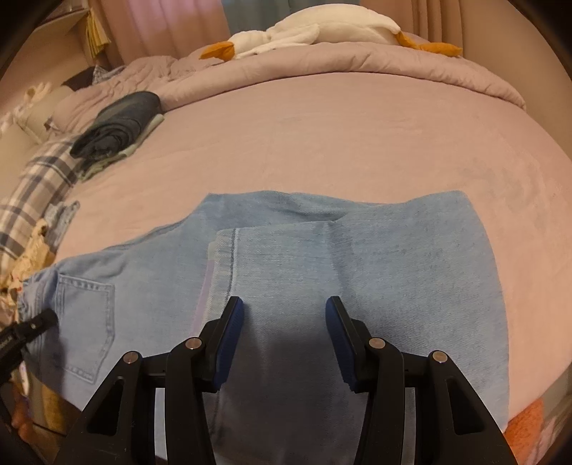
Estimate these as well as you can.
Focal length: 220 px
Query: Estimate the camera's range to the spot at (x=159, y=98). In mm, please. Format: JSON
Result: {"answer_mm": 443}
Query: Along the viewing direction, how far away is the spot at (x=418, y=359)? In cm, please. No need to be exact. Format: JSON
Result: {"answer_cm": 7}
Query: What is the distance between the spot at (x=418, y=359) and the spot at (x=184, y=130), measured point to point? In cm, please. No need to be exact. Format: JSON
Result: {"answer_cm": 47}
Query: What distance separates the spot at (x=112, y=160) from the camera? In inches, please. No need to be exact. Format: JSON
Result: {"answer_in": 14}
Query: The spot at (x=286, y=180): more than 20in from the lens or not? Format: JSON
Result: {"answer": false}
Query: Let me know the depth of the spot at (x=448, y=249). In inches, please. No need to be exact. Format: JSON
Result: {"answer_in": 4}
